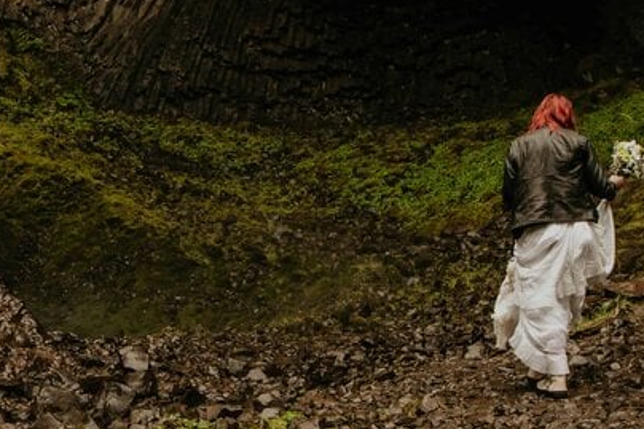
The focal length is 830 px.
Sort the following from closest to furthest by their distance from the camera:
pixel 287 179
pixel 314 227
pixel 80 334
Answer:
pixel 80 334 < pixel 314 227 < pixel 287 179

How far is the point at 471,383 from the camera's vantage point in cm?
605

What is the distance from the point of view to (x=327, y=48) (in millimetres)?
18174

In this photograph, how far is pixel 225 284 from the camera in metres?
10.3

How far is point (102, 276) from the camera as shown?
10.3m

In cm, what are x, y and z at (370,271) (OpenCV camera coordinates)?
(59, 75, 1067)

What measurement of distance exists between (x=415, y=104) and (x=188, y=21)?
511 centimetres

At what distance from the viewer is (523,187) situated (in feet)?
18.7

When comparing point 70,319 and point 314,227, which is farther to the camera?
point 314,227

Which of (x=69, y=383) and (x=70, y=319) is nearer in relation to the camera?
(x=69, y=383)

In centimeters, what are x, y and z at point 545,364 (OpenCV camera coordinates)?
(138, 95, 535)

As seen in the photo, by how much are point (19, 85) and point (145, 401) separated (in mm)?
11428

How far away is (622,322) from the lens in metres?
6.27

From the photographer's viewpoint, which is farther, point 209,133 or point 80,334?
point 209,133

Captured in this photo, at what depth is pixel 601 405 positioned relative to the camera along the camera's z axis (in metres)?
4.86

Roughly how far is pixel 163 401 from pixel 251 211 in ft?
22.6

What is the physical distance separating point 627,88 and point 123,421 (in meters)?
11.9

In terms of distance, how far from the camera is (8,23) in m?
17.1

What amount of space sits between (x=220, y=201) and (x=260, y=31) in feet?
19.5

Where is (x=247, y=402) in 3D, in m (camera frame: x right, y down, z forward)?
(-0.58, 1.45, 6.24)

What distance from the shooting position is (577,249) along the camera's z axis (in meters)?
5.59

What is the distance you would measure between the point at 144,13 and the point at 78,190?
6.78 m

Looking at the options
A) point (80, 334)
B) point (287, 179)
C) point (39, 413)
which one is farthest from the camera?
point (287, 179)
